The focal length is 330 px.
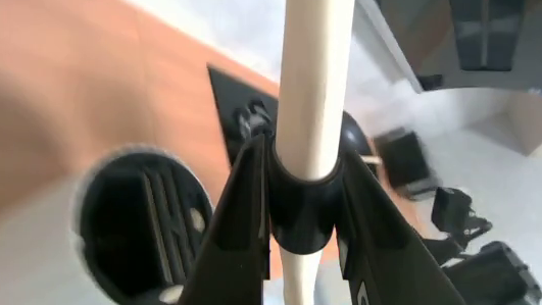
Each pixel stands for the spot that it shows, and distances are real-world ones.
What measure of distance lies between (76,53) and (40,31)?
50mm

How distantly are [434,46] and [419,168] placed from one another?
113.4 centimetres

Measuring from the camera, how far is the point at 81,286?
0.736ft

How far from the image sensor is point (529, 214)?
198.2cm

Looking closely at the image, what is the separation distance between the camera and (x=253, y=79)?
971mm

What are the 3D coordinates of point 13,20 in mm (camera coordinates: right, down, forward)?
(-335, -172, 434)

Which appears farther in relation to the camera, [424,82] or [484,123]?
[484,123]

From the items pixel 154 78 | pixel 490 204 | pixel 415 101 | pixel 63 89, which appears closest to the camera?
pixel 63 89

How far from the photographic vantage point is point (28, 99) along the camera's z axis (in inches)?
16.20

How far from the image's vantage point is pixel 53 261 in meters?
0.232

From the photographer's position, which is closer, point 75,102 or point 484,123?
point 75,102

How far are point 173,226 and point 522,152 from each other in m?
2.421

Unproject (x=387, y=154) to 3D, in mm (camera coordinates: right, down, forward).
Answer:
(724, 13, 2036)

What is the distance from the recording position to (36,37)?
0.452 metres

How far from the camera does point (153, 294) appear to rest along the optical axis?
24.4 cm

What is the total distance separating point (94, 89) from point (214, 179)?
0.267m

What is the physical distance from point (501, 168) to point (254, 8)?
80.81 inches

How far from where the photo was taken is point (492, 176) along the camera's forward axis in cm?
210.8

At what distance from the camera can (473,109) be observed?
1958 mm

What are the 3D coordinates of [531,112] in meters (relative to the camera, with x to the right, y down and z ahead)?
(1.276, -0.195, 1.586)

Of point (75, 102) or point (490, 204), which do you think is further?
point (490, 204)

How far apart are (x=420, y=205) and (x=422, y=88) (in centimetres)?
134.0

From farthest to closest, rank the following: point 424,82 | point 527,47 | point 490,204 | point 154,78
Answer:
point 490,204 > point 424,82 > point 527,47 > point 154,78
